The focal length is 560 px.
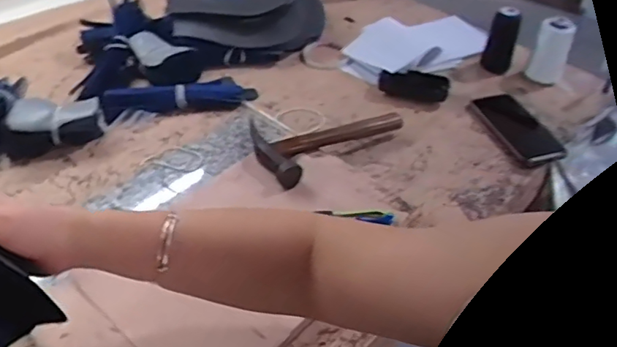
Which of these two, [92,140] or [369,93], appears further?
[369,93]

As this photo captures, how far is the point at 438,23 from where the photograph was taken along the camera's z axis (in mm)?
1025

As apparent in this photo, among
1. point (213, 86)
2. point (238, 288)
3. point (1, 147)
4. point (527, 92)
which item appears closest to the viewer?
point (238, 288)

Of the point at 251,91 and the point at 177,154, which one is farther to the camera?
the point at 251,91

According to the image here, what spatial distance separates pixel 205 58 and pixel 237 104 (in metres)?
0.110

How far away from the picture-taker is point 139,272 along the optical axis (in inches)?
17.78

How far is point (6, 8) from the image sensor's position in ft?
3.781

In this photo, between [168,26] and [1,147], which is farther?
[168,26]

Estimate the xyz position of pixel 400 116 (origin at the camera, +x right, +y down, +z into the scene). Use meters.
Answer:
(0.135, -0.083, 0.813)

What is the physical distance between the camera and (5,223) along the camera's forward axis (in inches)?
15.21

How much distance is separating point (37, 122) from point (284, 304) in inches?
17.50

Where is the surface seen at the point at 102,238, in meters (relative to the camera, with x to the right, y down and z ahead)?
(-0.160, 0.050, 0.431)

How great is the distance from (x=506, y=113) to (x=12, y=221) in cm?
70.4

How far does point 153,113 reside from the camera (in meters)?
0.809

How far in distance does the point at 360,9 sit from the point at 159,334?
2.579ft

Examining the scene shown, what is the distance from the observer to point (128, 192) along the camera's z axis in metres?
0.674

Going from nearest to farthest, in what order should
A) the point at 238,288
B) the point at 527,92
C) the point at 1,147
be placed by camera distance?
1. the point at 238,288
2. the point at 1,147
3. the point at 527,92

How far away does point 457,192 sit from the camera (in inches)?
28.51

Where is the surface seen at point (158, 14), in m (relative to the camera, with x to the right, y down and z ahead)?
(-0.266, -0.282, 0.985)

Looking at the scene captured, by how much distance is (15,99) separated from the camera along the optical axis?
0.736 m

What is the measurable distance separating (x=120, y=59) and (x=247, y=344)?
54.6cm

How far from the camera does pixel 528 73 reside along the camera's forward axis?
37.51 inches

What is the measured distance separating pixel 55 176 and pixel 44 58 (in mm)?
284
